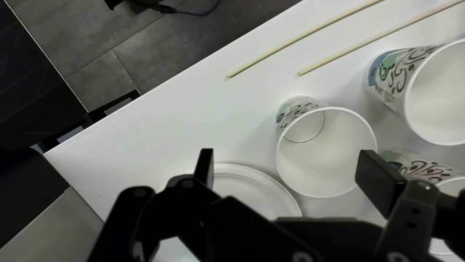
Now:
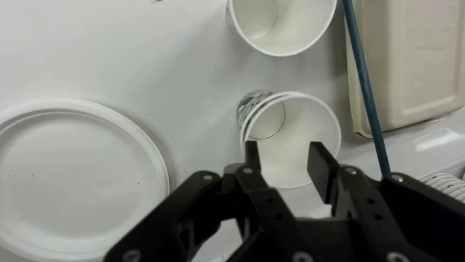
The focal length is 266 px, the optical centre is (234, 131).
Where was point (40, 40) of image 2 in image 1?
[202, 117]
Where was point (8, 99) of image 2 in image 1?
[176, 163]
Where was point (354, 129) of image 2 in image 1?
out of view
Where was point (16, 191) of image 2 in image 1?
hidden
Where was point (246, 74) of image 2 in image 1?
[380, 131]
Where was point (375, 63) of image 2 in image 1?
out of view
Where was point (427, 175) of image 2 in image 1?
out of view
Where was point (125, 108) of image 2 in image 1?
[265, 167]
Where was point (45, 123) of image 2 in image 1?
hidden
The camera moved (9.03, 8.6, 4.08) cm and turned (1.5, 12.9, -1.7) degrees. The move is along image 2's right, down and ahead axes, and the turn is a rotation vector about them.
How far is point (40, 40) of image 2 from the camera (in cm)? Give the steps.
In image 1: (202, 117)
Lens distortion: small
With the camera's turn undone = (202, 117) rotated by (-1.5, -12.9, 1.7) degrees = (139, 122)
Parallax in x = 139 - 40 = 99 px
Pixels from centre = 139 - 234 = -95 px
Depth = (focal length * move right - pixels from centre * move ahead) / parallax = (266 * 9.03 - (-95) * 4.08) / 99 = (2401.98 - (-387.6)) / 99 = 2789.58 / 99 = 28.2 cm
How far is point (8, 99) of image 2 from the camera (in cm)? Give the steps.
In image 1: (176, 163)
Lens distortion: small
With the camera's turn undone = (176, 163) rotated by (-1.5, -12.9, 1.7) degrees = (107, 170)
Parallax in x = 107 - 8 = 99 px
Pixels from centre = 107 - 234 = -127 px
Depth = (focal length * move right - pixels from centre * move ahead) / parallax = (266 * 9.03 - (-127) * 4.08) / 99 = (2401.98 - (-518.16)) / 99 = 2920.14 / 99 = 29.5 cm
